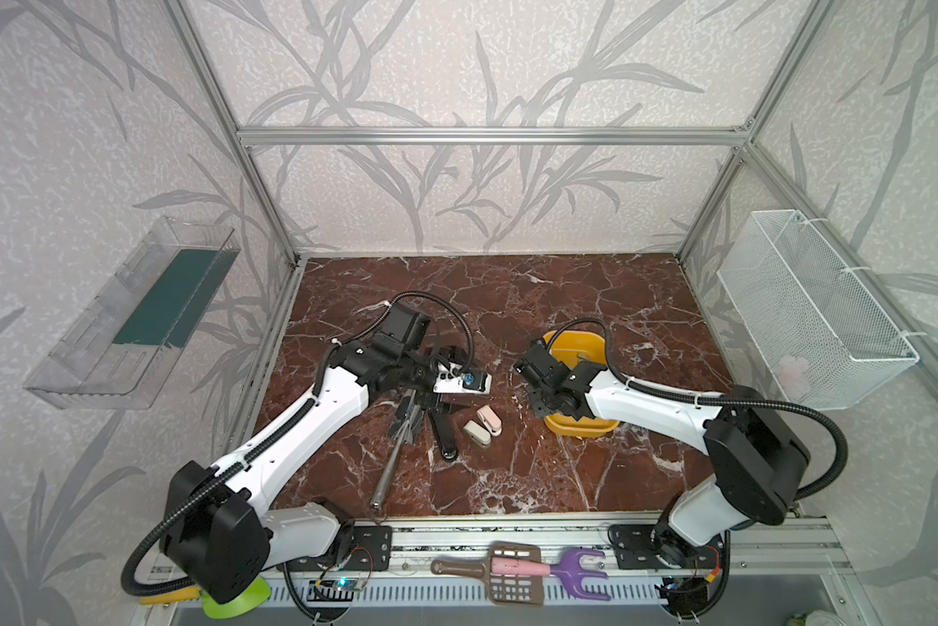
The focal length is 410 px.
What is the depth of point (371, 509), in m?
0.78
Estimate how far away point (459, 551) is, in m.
0.76
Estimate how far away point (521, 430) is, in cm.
90.2
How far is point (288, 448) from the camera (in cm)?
45.2
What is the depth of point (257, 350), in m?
1.08
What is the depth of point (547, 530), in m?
0.79
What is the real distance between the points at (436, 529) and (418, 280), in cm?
62.8
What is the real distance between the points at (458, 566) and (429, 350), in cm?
37.0
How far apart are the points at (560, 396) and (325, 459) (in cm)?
53.3
